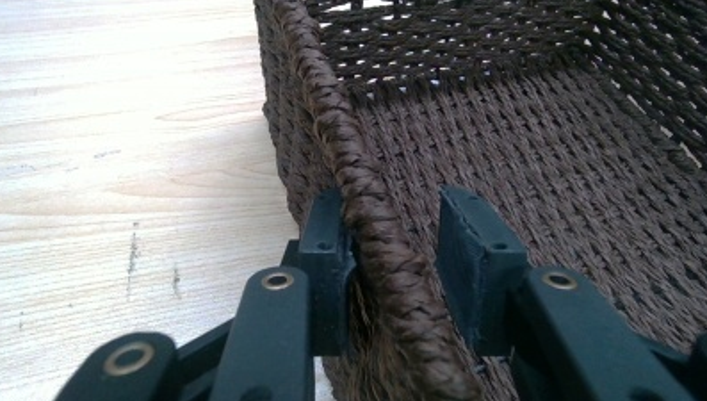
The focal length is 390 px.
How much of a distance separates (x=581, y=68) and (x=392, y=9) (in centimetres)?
16.3

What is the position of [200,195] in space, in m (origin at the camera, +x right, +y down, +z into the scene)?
(-0.086, -0.003, 0.218)

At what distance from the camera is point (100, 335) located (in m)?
0.169

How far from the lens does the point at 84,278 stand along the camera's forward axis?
0.604 feet

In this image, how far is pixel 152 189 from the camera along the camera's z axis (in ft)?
0.714

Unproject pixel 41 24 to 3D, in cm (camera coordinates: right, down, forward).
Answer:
(-24.5, -13.8, 30.2)

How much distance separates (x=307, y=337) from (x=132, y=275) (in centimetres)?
16.4

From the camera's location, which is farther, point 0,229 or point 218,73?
point 218,73

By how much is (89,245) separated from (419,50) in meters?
0.223

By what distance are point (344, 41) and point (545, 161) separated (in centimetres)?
14.7

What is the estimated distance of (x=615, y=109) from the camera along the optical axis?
0.879 ft

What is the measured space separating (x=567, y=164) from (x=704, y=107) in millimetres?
90

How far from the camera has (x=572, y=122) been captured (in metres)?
0.262

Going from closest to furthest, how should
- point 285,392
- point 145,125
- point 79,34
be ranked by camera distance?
1. point 285,392
2. point 145,125
3. point 79,34

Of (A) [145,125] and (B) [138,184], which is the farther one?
(A) [145,125]

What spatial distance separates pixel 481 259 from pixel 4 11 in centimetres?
41.4

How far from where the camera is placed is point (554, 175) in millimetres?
238

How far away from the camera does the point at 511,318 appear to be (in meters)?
0.075

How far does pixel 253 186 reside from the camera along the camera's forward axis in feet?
0.736

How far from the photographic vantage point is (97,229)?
0.201 metres

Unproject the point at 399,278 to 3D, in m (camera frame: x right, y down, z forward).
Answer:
(0.008, 0.014, 0.070)

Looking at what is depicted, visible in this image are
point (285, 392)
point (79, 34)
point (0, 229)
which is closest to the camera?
point (285, 392)

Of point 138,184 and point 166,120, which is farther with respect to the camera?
point 166,120
